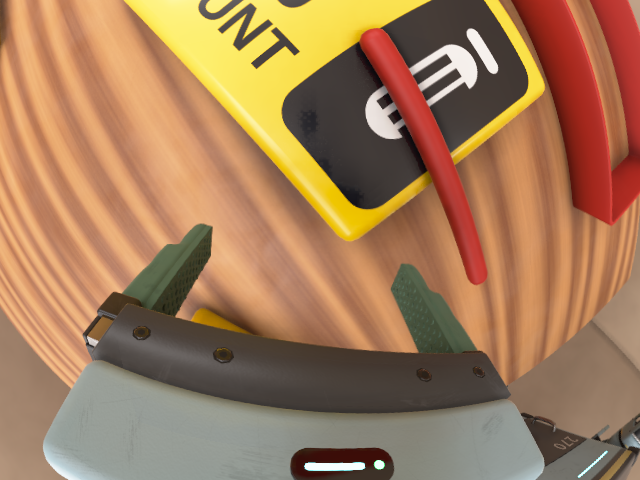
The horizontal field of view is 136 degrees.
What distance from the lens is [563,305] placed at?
0.279 metres

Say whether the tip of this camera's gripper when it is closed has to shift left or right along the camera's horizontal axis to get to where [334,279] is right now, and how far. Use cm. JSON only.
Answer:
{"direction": "right", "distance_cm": 2.0}

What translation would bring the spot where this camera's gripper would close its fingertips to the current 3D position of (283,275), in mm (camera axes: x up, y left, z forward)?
(-19, 24, 78)

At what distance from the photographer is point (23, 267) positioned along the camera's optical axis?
21.6 cm

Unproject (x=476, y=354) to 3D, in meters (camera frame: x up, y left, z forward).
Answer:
(-0.037, -0.051, 0.071)

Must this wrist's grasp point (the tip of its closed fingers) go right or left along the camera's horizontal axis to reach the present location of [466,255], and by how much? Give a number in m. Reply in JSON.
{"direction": "right", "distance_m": 0.103}

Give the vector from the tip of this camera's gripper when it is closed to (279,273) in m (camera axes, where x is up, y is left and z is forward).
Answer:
(-0.017, 0.028, 0.077)

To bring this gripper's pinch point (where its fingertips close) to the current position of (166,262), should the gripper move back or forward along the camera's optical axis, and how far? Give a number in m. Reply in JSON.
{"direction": "back", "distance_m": 0.055}

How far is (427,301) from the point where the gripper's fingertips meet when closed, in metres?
0.070

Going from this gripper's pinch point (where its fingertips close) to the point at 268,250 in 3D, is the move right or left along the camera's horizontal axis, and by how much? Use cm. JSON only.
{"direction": "left", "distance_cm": 3.5}

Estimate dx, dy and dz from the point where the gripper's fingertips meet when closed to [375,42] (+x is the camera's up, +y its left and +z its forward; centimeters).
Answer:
(10.9, -3.5, -4.7)

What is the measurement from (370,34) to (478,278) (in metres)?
0.165

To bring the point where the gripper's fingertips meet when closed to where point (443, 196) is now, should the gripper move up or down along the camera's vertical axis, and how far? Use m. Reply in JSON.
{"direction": "up", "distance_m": 0.037}

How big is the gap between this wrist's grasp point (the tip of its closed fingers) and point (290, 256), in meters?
0.073

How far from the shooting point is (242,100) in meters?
0.128

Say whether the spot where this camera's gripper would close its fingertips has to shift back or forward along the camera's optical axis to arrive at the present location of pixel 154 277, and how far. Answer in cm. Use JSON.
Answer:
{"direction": "back", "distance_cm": 6.5}

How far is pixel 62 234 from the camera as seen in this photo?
0.664ft

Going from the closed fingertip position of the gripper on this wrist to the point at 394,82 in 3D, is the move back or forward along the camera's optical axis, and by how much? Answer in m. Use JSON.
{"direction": "back", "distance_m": 0.037}
